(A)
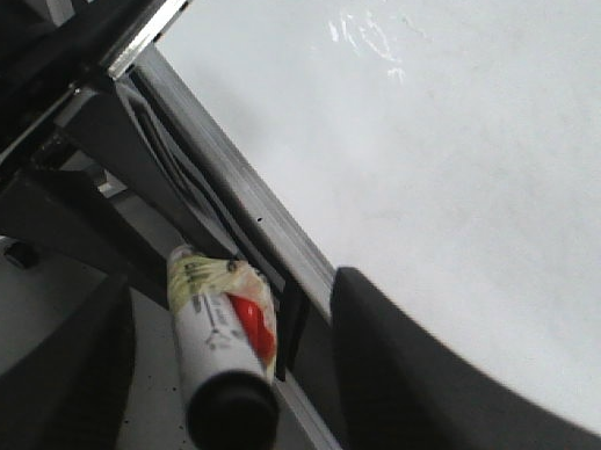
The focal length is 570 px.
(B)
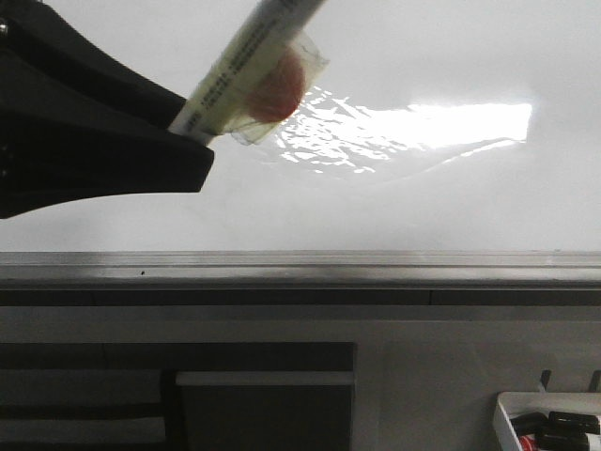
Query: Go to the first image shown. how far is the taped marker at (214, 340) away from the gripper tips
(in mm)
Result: 16 mm
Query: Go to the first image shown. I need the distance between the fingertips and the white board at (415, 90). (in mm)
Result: 183 mm
